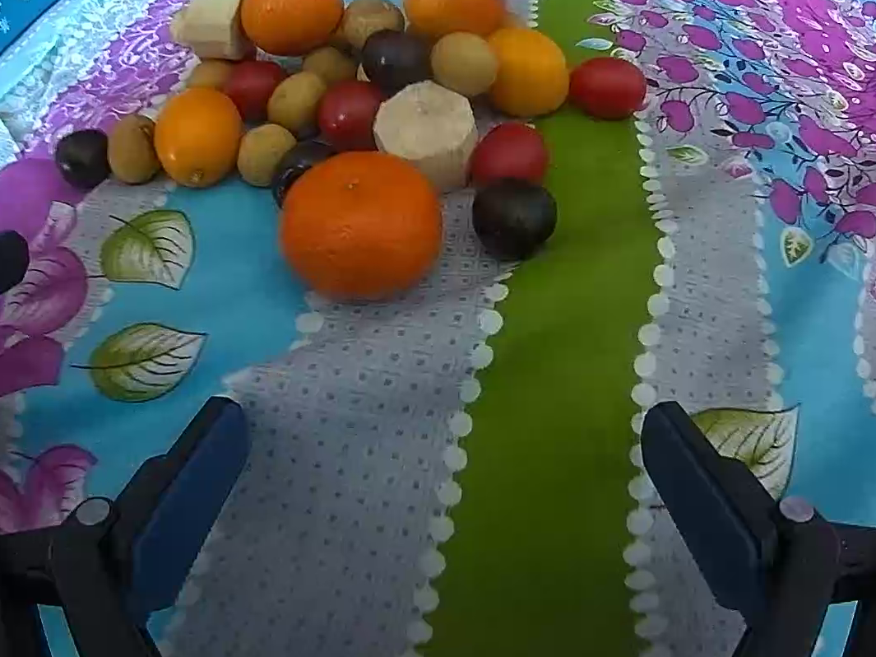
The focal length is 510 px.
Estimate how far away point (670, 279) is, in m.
0.15
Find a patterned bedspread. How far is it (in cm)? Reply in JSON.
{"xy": [447, 580], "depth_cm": 10.1}
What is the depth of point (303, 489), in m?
0.11
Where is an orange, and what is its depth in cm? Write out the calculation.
Position in the image: (359, 219)
Edges: (279, 228), (441, 223)
Apparent size = sqrt((441 - 279)^2 + (228 - 223)^2) = 162 px
Real size: about 4.5 cm
Depth = focal length * real size / apparent size = 510 * 4.5 / 162 = 14.2 cm
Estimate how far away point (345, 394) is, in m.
0.12
